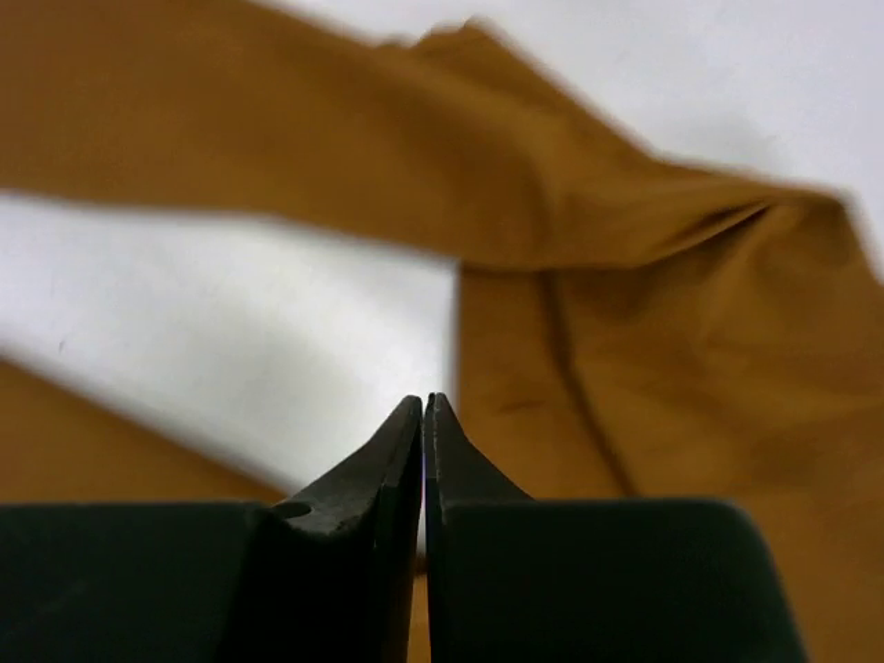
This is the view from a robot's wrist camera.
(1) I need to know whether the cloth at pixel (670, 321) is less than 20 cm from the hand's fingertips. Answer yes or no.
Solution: Yes.
